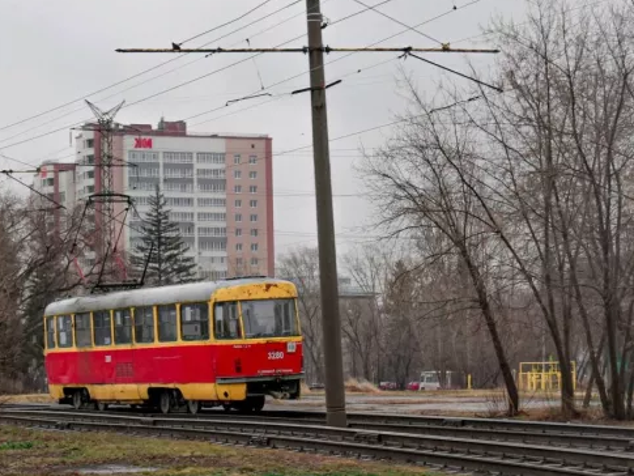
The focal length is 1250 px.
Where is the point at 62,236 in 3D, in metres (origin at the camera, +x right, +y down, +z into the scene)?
(-15.02, -0.12, 73.29)

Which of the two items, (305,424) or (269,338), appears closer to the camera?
(305,424)

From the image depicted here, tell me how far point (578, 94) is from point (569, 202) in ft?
7.13

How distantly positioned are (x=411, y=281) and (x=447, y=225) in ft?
6.22

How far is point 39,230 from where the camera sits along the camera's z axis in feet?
225

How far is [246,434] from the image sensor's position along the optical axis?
20744 mm

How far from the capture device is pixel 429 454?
52.2 feet

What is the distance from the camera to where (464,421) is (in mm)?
21977

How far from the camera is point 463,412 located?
2855 centimetres

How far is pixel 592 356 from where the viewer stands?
25.5 meters

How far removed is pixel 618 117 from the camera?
2488 cm

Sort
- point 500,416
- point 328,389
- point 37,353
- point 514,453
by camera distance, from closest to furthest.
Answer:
point 514,453
point 328,389
point 500,416
point 37,353

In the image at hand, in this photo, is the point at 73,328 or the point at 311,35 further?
the point at 73,328

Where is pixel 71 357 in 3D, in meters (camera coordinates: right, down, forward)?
(-6.89, 3.36, 34.88)

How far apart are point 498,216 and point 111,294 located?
11.0 metres

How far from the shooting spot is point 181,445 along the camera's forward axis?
2017 centimetres

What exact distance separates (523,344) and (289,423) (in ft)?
152

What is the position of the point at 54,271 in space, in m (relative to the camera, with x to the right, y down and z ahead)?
(-15.37, 1.95, 72.72)

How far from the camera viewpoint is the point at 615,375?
24.5 meters

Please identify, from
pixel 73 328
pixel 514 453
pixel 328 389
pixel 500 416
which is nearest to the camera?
pixel 514 453

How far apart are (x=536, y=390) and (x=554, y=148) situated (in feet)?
50.5

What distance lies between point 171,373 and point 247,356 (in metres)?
2.46

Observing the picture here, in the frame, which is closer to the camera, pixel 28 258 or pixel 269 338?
pixel 269 338
